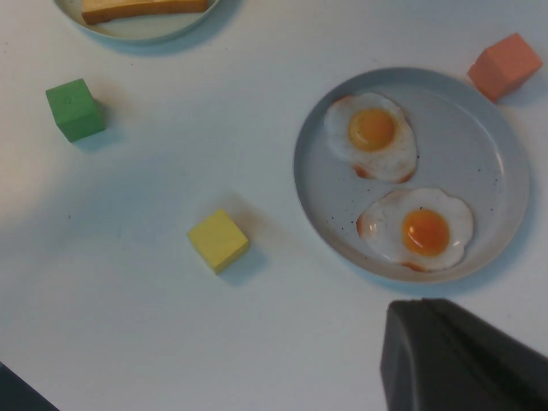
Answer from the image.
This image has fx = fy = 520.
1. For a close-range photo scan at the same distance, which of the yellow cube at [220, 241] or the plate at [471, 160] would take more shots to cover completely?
the plate
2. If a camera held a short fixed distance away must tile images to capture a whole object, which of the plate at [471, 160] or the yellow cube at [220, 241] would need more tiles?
the plate
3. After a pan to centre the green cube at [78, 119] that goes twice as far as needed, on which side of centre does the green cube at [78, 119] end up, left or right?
right
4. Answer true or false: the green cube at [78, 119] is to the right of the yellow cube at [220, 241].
false
